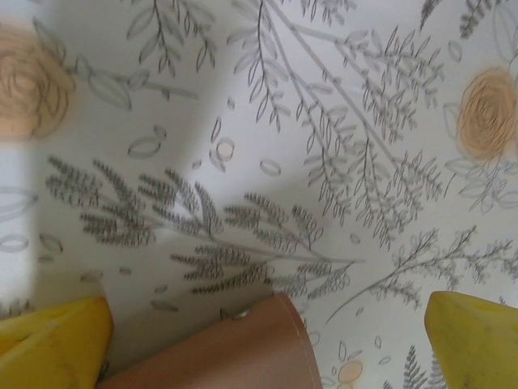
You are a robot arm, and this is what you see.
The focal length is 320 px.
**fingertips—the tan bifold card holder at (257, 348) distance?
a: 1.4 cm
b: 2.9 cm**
a

